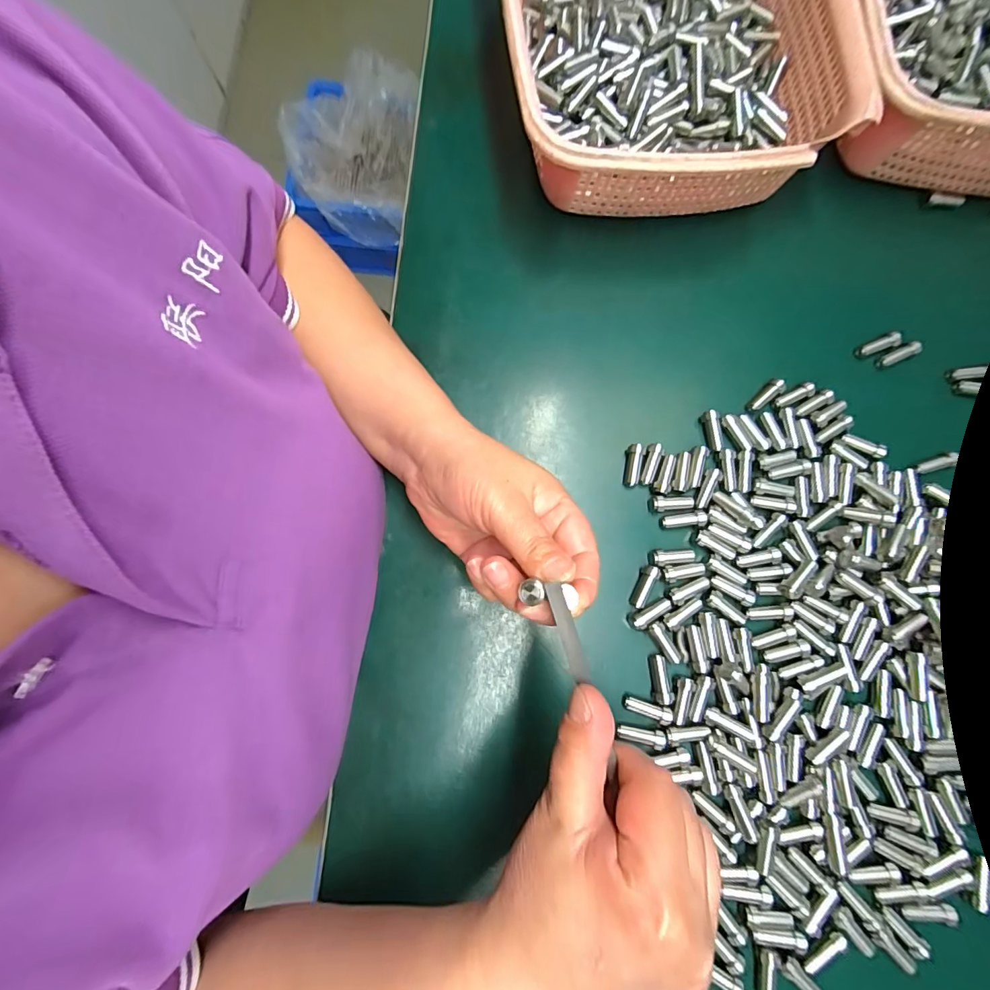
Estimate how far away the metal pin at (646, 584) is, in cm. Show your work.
Endpoints: (653, 565), (635, 610)
Actual size: about 2.9 cm
Apparent size = sqrt((653 - 635)^2 + (610 - 565)^2) = 48 px
Focal length: about 470 px
Distance = focal length * actual size / apparent size = 470 * 2.9 / 48 = 28.4 cm
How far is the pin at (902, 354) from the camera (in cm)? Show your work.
Endpoints: (876, 365), (922, 344)
Actual size: about 3.4 cm
Apparent size = sqrt((922 - 876)^2 + (365 - 344)^2) = 51 px
Distance = focal length * actual size / apparent size = 470 * 3.4 / 51 = 31.3 cm
